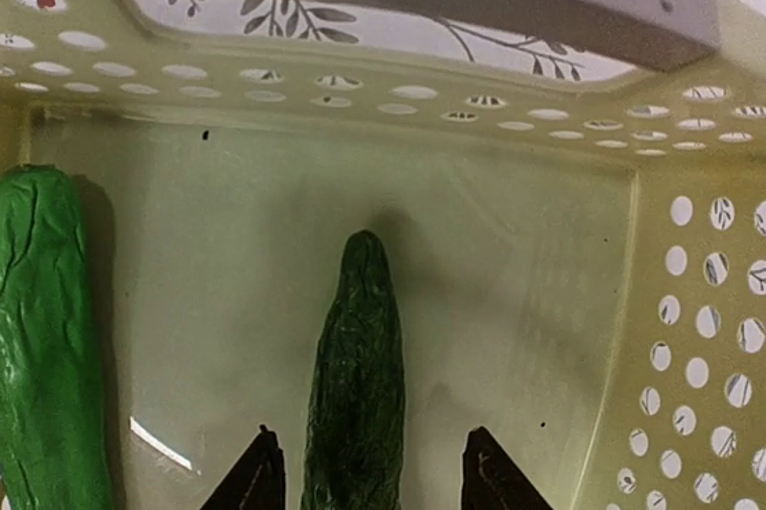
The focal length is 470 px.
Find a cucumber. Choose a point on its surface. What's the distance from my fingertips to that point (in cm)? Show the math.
Where the fingertips would meet: pixel (372, 448), depth ≈ 9.3 cm
Cucumber: pixel (358, 401), depth ≈ 10.3 cm
Ahead = object depth - fingertip depth = 10.3 - 9.3 = 1.0 cm
Right of the fingertips ≈ -0.3 cm
Down from the fingertips ≈ -0.8 cm
Distance = √(ahead² + right² + down²) = √(1.0² + (-0.3)² + (-0.8)²) = 1.3 cm
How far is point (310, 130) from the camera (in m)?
0.118
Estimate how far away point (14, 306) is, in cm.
8.0
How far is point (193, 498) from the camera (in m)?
0.119
